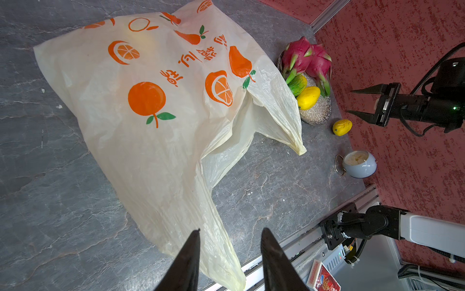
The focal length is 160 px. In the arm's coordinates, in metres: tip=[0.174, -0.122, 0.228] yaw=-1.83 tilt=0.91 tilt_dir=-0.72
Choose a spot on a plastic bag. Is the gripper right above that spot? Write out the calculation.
Plastic bag: at (150, 126)
Where the gripper would land: (166, 214)
Gap right in the image ≈ -0.047 m
Gap up in the image ≈ 0.094 m
Image right, in the arm's axes = (cos(yaw), sin(yaw)) = (cos(-1.83), sin(-1.83)) = (-0.256, -0.967)
Image up, in the arm's axes = (-sin(yaw), cos(yaw)) = (0.967, -0.256)
Move = gap right × image right + gap up × image up = -0.047 × (-0.256, -0.967) + 0.094 × (0.967, -0.256) = (0.103, 0.021) m
Target = tip + move = (0.174, -0.122) + (0.103, 0.021) = (0.277, -0.101) m
Distance to move = √(0.103² + 0.021²) = 0.105 m
Lined up (within 0.02 m)? 0.105 ≥ 0.02, so no
